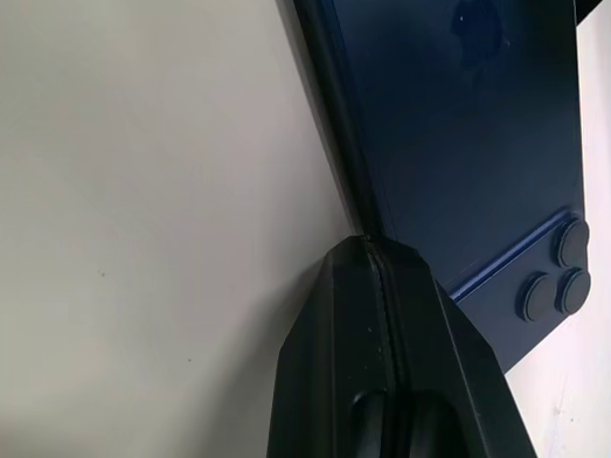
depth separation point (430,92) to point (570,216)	3.5 cm
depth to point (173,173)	7.0 cm
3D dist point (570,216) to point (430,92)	6.5 cm
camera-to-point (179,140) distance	7.0 cm
